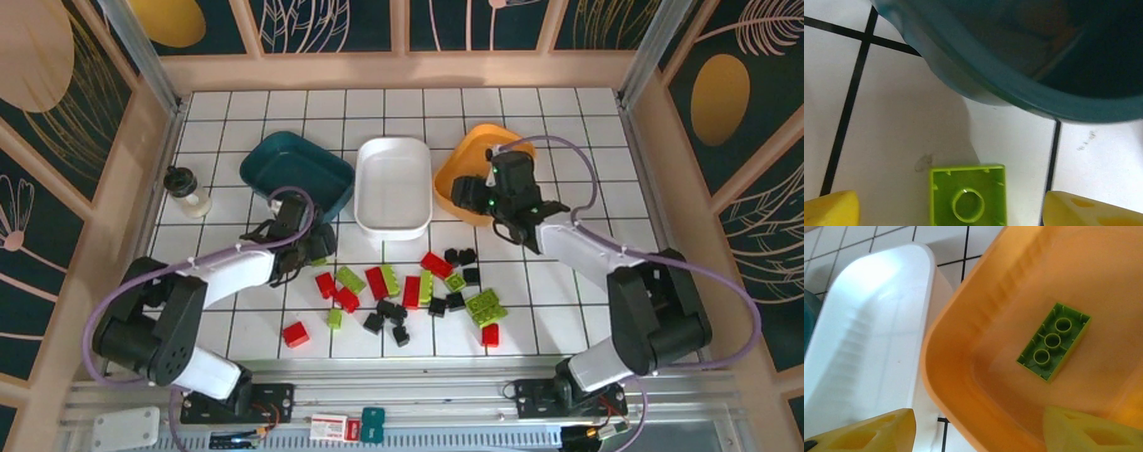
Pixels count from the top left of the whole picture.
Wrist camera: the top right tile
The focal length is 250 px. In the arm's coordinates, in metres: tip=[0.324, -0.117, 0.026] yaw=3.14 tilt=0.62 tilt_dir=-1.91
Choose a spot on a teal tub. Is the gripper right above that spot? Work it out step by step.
Teal tub: pixel (1012, 40)
Where the gripper would land: (941, 193)
Error right in the image ≈ 0.034 m
Error up in the image ≈ 0.072 m
Image right, in the arm's axes = (cos(yaw), sin(yaw)) = (cos(3.14), sin(3.14)) = (-1.000, 0.002)
Image up, in the arm's axes = (-sin(yaw), cos(yaw)) = (-0.002, -1.000)
Move = error right × image right + error up × image up = 0.034 × (-1.000, 0.002) + 0.072 × (-0.002, -1.000) = (-0.034, -0.072) m
Goal = tip + move = (0.324, -0.117) + (-0.034, -0.072) = (0.290, -0.189) m
Length of the move = √((-0.034)² + (-0.072)²) = 0.080 m
Lined up (within 0.02 m)? 0.080 ≥ 0.02, so no
